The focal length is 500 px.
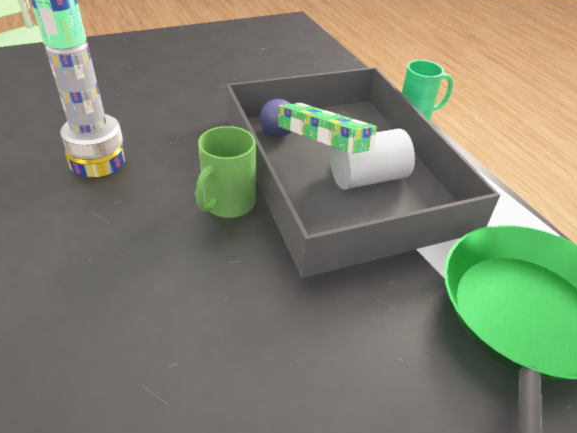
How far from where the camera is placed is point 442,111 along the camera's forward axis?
2.447 metres

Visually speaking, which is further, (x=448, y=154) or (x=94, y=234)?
(x=448, y=154)

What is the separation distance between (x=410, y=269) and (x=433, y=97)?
374 mm

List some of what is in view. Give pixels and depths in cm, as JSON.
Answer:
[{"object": "can", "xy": [78, 88], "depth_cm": 71.4}, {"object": "box", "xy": [328, 128], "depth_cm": 73.1}, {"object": "mug", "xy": [376, 162], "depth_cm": 76.2}, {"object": "pan", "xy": [541, 312], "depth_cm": 63.9}]

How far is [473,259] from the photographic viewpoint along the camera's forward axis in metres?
0.693

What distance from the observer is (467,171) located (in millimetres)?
754

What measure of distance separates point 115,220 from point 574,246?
0.652 metres

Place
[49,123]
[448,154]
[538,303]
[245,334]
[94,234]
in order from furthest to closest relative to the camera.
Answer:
[49,123] → [448,154] → [94,234] → [538,303] → [245,334]

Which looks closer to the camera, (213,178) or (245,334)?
(245,334)

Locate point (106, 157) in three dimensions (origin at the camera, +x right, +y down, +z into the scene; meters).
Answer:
(-0.281, -0.091, 0.789)

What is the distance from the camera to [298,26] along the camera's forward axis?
1277 mm

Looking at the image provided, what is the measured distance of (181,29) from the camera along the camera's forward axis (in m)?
1.224

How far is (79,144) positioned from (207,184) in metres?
0.206

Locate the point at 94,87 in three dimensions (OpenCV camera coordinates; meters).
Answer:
(-0.278, -0.185, 0.733)

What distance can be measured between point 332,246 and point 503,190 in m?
0.366

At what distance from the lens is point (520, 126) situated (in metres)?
2.381

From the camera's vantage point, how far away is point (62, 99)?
0.731 m

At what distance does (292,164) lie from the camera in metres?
0.848
